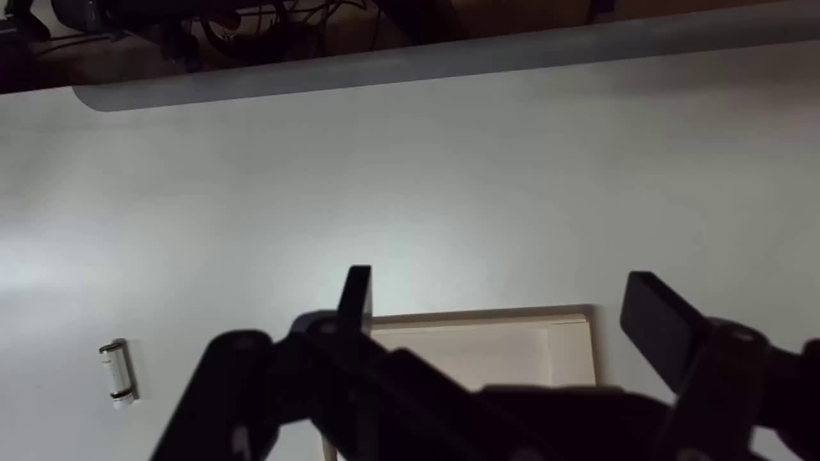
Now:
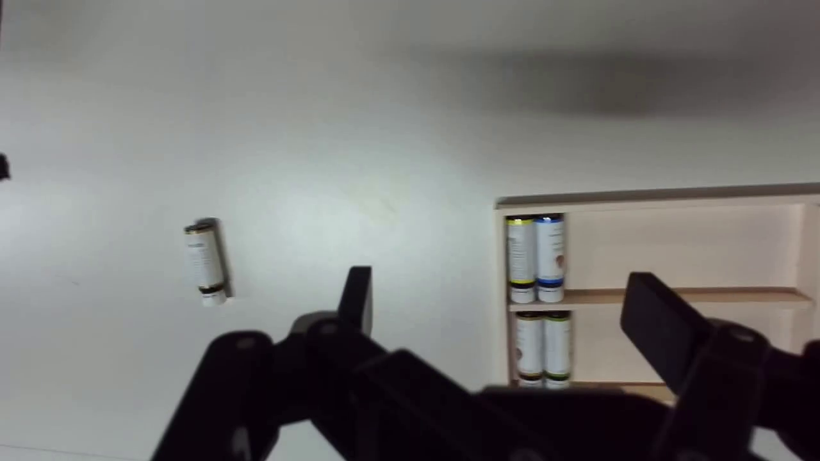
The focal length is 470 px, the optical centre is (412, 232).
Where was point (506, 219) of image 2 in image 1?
hidden
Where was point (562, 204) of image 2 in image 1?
hidden
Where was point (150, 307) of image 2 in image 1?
[86, 406]
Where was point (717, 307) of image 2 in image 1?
hidden
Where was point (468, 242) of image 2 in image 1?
hidden
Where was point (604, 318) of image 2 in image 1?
hidden
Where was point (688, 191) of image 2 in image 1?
[454, 313]
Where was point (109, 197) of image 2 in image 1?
[55, 324]
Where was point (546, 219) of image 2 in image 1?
hidden
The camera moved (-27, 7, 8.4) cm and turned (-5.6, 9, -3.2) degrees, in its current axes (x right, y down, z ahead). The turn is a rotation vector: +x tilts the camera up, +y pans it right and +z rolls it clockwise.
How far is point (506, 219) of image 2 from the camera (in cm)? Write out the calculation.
Match in image 1: hidden, so can't triangulate
Estimated depth ≈ 40.0 cm
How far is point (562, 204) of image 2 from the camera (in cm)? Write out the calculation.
Match in image 1: hidden, so can't triangulate
Estimated depth ≈ 40.0 cm
